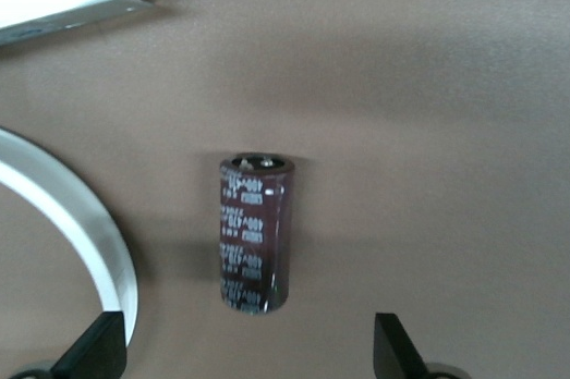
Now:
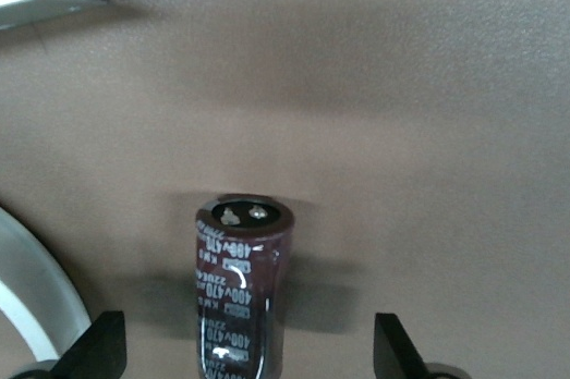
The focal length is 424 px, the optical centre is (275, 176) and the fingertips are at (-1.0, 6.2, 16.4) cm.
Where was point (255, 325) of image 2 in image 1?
[266, 248]
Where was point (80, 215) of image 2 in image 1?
[127, 170]
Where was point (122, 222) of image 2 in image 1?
[161, 176]
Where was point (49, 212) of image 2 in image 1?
[103, 169]
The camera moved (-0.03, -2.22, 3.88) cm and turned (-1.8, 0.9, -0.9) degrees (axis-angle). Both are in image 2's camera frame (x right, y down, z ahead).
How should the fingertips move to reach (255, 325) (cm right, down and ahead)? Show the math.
In image 1: (266, 248)
Lens distortion: small
Corrected for the turn = (266, 248) rotated by (1.8, -0.9, 0.9) degrees = (258, 234)
Disparity in y = 234 − 325 = -91 px
Pixels from centre = 234 − 176 = 58 px
Depth = (focal length × move down − pixels from centre × move ahead) / disparity = (424 × (-2.22) − 58 × 3.88) / (-91) = (-941.28 − 225.04) / (-91) = -1166.32 / (-91) = 12.8 cm
Right of the camera = (x − centre x) × depth / focal length = (255 − 275) × 12.8 / 424 = -0.6 cm
Down from the camera = (y − centre y) × depth / focal length = (325 − 176) × 12.8 / 424 = 4.5 cm
From the fingertips = (right, down, depth) − fingertips = (-0.6, 4.5, 12.8) − (-1.0, 6.2, 16.4) = (0.4, -1.7, -3.6) cm
Would closing now pinch that exact spot? no
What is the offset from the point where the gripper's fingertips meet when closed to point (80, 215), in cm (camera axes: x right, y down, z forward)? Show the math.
In image 1: (127, 170)
Lens distortion: small
Corrected for the turn = (127, 170) rotated by (1.8, -0.9, 0.9) degrees = (120, 154)
Disparity in y = 154 − 215 = -61 px
Pixels from centre = 154 − 176 = -22 px
Depth = (focal length × move down − pixels from centre × move ahead) / disparity = (424 × (-2.22) − (-22) × 3.88) / (-61) = (-941.28 − (-85.36)) / (-61) = -855.92 / (-61) = 14.0 cm
Right of the camera = (x − centre x) × depth / focal length = (80 − 275) × 14.0 / 424 = -6.4 cm
Down from the camera = (y − centre y) × depth / focal length = (215 − 176) × 14.0 / 424 = 1.3 cm
From the fingertips = (right, down, depth) − fingertips = (-6.4, 1.3, 14.0) − (-1.0, 6.2, 16.4) = (-5.4, -4.9, -2.4) cm
Would closing now pinch that exact spot? no
